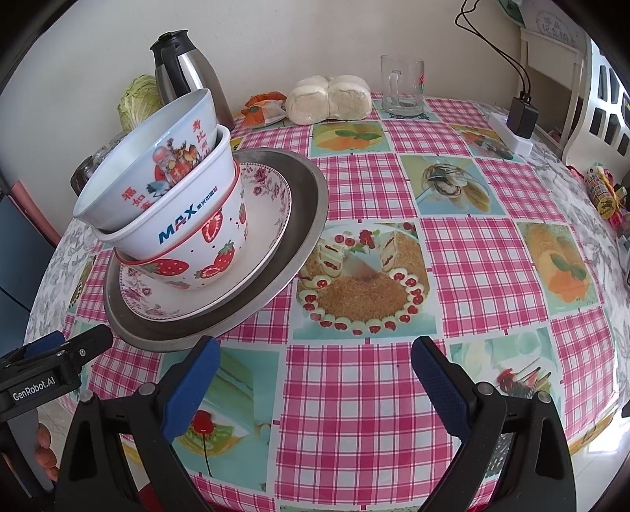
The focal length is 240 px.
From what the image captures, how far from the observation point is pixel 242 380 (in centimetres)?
17.0

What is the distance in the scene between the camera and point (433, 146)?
0.290m

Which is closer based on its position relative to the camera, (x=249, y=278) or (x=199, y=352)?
(x=199, y=352)

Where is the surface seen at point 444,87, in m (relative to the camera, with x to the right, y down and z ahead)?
(0.339, -0.475, 0.421)

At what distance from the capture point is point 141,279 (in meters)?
0.190

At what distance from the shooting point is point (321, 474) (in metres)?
0.121

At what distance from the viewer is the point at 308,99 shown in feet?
1.076

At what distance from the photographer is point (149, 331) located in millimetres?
136

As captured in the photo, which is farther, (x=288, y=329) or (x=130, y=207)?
(x=288, y=329)

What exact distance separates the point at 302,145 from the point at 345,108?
0.113m

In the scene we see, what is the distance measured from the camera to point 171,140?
0.272 ft

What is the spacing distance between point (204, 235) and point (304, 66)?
0.556 m

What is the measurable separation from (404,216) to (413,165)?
98 millimetres

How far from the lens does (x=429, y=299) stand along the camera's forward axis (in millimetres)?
181

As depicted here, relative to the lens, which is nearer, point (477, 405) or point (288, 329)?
point (477, 405)

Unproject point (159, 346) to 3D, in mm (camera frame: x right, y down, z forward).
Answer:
(-97, 47, 124)

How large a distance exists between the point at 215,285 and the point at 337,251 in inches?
4.38
